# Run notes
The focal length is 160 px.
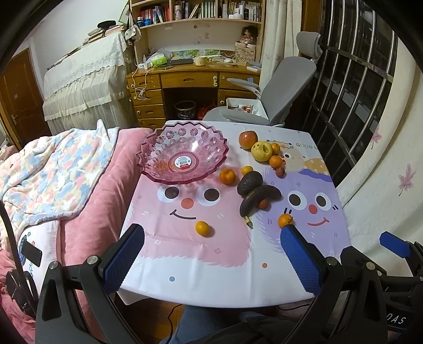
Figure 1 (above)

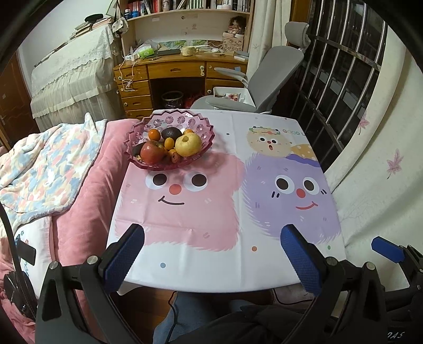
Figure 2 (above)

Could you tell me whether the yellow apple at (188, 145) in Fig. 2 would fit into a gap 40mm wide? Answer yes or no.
No.
